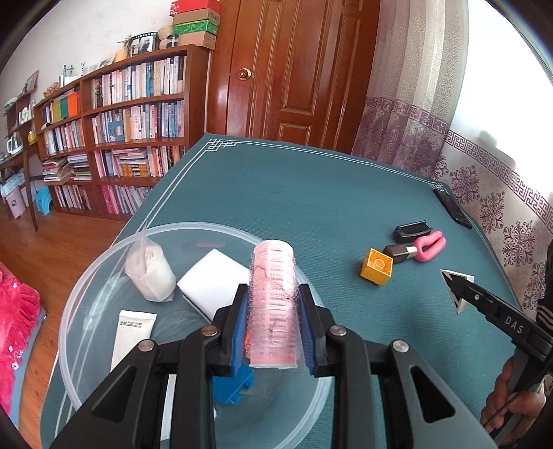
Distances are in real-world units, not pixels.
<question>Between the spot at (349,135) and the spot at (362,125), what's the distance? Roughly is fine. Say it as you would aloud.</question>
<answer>seventeen centimetres</answer>
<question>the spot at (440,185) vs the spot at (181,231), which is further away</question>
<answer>the spot at (440,185)</answer>
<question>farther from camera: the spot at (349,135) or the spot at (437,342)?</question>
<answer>the spot at (349,135)</answer>
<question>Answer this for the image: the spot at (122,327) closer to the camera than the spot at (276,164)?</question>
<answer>yes</answer>
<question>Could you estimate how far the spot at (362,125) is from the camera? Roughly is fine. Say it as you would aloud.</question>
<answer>eighty-nine centimetres</answer>
